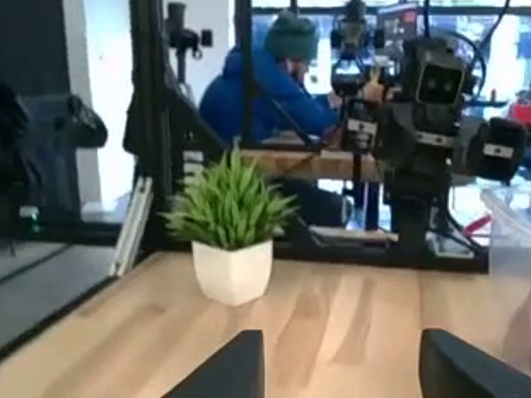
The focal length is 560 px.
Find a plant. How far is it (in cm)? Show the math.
Pixel: (231, 210)
Opposite edges: (198, 241), (264, 179)
Span in pixels = sqrt((264 - 198)^2 + (241 - 179)^2) = 91 px
Physical span ≈ 10.0 cm
Depth = focal length * physical span / span in pixels = 560 * 10.0 / 91 = 61.5 cm
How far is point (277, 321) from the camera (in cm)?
58.9
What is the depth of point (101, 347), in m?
0.530
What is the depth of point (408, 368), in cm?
50.1
